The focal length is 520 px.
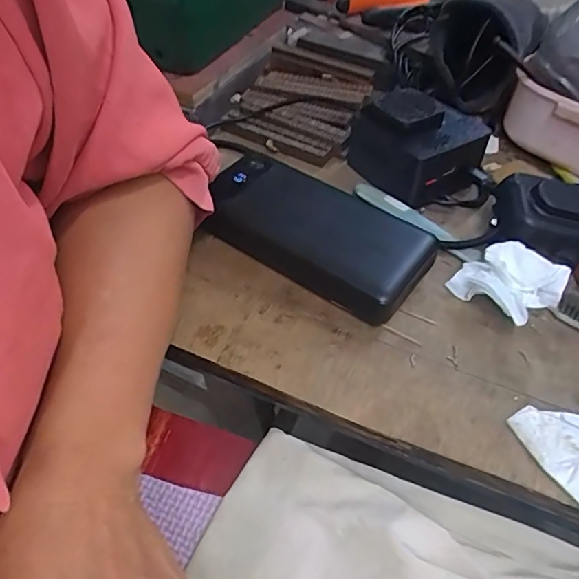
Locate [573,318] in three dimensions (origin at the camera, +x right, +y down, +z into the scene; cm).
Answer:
(17.0, 1.8, 31.0)

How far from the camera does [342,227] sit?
323mm

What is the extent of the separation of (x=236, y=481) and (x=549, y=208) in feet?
0.818

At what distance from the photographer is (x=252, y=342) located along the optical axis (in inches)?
11.82

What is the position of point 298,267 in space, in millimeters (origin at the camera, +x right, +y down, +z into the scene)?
(6, -14, 318)

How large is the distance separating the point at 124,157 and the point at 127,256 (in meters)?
0.049

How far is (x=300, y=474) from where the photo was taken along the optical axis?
27.6 centimetres

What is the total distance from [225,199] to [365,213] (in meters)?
0.093

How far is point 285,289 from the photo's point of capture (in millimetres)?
330

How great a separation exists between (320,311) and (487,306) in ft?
0.343

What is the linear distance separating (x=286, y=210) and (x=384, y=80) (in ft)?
0.755

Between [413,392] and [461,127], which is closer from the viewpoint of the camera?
[413,392]

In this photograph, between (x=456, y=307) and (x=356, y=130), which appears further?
(x=356, y=130)

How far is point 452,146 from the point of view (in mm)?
357

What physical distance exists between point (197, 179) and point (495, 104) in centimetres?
29.4

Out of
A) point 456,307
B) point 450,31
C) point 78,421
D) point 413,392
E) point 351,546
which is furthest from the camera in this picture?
point 450,31

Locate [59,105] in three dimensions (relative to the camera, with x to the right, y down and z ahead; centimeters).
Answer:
(-9.1, -7.3, 20.4)

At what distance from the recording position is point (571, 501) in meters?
0.244

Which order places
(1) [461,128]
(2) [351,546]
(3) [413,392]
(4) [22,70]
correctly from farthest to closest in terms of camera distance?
(1) [461,128], (3) [413,392], (2) [351,546], (4) [22,70]

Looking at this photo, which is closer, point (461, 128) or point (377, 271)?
point (377, 271)

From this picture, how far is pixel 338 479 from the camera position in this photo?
10.79 inches

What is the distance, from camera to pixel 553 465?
0.821 feet

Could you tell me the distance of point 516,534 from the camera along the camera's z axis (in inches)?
10.49
